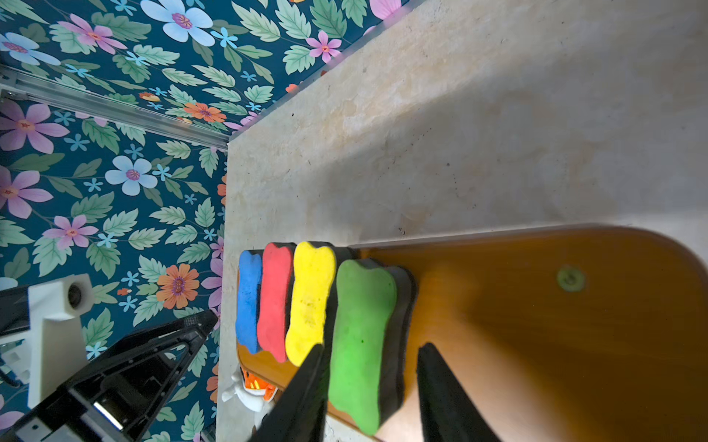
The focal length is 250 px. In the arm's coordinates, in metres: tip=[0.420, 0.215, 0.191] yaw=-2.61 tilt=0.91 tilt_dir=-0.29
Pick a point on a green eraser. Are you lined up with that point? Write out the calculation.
Green eraser: pixel (360, 306)
Where the gripper would land if it went straight down: (392, 344)
Error right in the picture ≈ -0.014 m
Error up in the picture ≈ 0.013 m
Picture right, in the arm's axes = (cos(yaw), sin(yaw)) = (cos(-2.61), sin(-2.61)) = (-0.862, -0.507)
Picture up, in the arm's axes = (-sin(yaw), cos(yaw)) = (0.507, -0.862)
Move = error right × picture right + error up × picture up = -0.014 × (-0.862, -0.507) + 0.013 × (0.507, -0.862) = (0.019, -0.004) m
New position = tip + move = (0.420, 0.215) + (0.019, -0.004) = (0.439, 0.211) m
Distance to move = √(0.019² + (-0.004)²) = 0.019 m
Lined up (within 0.02 m)? 0.019 < 0.02, so yes
